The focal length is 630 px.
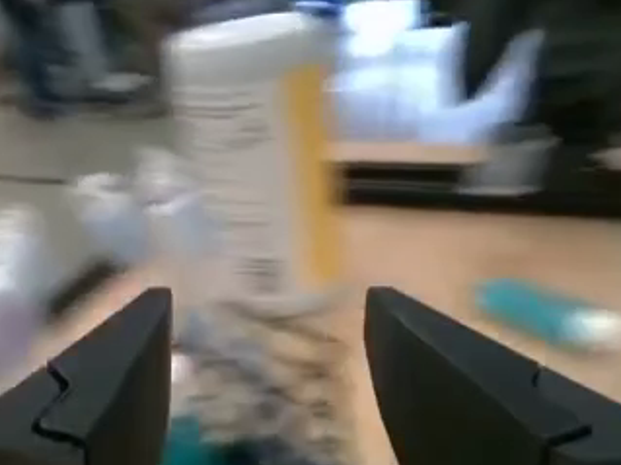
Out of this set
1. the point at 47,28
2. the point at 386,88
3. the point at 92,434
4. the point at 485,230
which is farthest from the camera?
the point at 47,28

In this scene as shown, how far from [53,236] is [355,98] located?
1.970 meters

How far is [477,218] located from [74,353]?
0.555 m

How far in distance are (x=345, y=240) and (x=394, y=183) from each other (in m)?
0.096

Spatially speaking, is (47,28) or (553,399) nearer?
(553,399)

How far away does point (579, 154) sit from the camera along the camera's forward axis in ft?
1.996

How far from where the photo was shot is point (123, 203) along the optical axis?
0.752 feet

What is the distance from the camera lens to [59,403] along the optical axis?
6.4 cm

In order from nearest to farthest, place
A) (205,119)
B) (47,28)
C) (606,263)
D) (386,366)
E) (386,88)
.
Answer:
(386,366)
(205,119)
(606,263)
(386,88)
(47,28)

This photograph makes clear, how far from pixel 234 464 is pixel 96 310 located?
0.256 metres

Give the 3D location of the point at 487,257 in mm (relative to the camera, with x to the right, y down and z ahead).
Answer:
(140, 20, 539)

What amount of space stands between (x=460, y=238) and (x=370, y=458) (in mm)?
259

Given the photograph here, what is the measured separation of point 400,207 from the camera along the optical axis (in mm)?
639

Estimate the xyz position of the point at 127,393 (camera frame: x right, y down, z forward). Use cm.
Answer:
(-2.1, 1.9, 7.1)

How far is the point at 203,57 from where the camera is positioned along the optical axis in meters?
0.401

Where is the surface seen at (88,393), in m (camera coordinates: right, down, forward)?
(-0.024, 0.018, 0.066)

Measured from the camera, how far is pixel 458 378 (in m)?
0.079

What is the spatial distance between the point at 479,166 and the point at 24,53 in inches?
176.69

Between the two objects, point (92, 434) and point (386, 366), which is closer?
point (92, 434)

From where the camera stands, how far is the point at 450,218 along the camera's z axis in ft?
1.990

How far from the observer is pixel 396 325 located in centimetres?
9.6

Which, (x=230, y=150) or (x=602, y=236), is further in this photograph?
(x=602, y=236)

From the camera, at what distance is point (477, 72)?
163 mm
